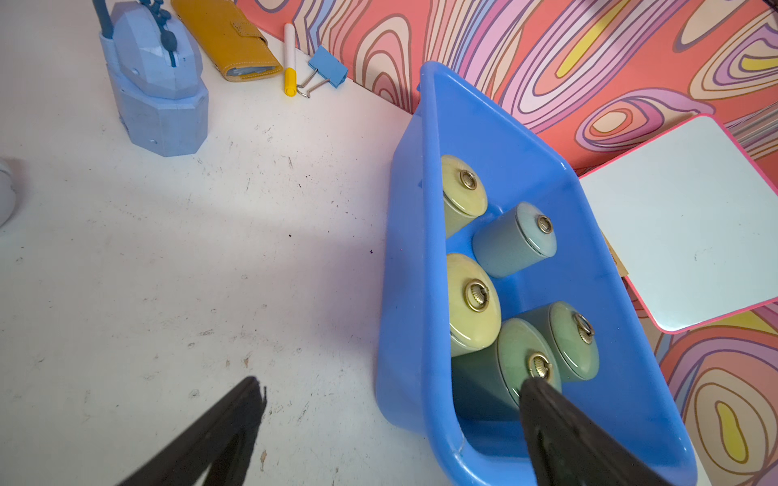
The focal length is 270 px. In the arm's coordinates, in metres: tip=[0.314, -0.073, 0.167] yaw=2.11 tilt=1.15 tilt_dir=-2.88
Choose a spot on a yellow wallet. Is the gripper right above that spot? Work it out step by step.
Yellow wallet: pixel (231, 39)
Where the gripper would land: (284, 417)
Gap right in the picture ≈ -0.143 m
Gap up in the picture ≈ 0.351 m
Picture right, in the arm's axes = (cos(yaw), sin(yaw)) = (cos(2.11), sin(2.11)) = (-0.513, 0.858)
Picture up, in the arm's axes = (-sin(yaw), cos(yaw)) = (-0.858, -0.513)
Move = gap right × picture right + gap up × picture up = -0.143 × (-0.513, 0.858) + 0.351 × (-0.858, -0.513) = (-0.228, -0.303) m
New position = tip + move = (0.314, -0.073) + (-0.228, -0.303) = (0.086, -0.376) m
Length of the move = √((-0.228)² + (-0.303)²) = 0.379 m
Lined up (within 0.02 m)? 0.379 ≥ 0.02, so no
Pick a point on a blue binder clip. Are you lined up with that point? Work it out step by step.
Blue binder clip: pixel (325, 65)
Where the gripper would land: (284, 417)
Gap right in the picture ≈ -0.035 m (measured in the arm's xy plane; from this camera angle, the point appears right of the landing spot)
Gap up in the picture ≈ 0.419 m
Picture right, in the arm's axes = (cos(yaw), sin(yaw)) = (cos(2.11), sin(2.11)) = (-0.513, 0.858)
Picture up, in the arm's axes = (-sin(yaw), cos(yaw)) = (-0.858, -0.513)
Move = gap right × picture right + gap up × picture up = -0.035 × (-0.513, 0.858) + 0.419 × (-0.858, -0.513) = (-0.342, -0.245) m
New position = tip + move = (0.314, -0.073) + (-0.342, -0.245) = (-0.028, -0.318) m
Length of the move = √((-0.342)² + (-0.245)²) = 0.421 m
Lined up (within 0.02 m)? 0.421 ≥ 0.02, so no
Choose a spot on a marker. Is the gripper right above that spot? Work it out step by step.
Marker: pixel (290, 75)
Where the gripper would land: (284, 417)
Gap right in the picture ≈ -0.073 m (measured in the arm's xy plane; from this camera angle, the point appears right of the landing spot)
Gap up in the picture ≈ 0.355 m
Picture right, in the arm's axes = (cos(yaw), sin(yaw)) = (cos(2.11), sin(2.11)) = (-0.513, 0.858)
Picture up, in the arm's axes = (-sin(yaw), cos(yaw)) = (-0.858, -0.513)
Move = gap right × picture right + gap up × picture up = -0.073 × (-0.513, 0.858) + 0.355 × (-0.858, -0.513) = (-0.267, -0.245) m
New position = tip + move = (0.314, -0.073) + (-0.267, -0.245) = (0.047, -0.318) m
Length of the move = √((-0.267)² + (-0.245)²) = 0.362 m
Lined up (within 0.02 m)? 0.362 ≥ 0.02, so no
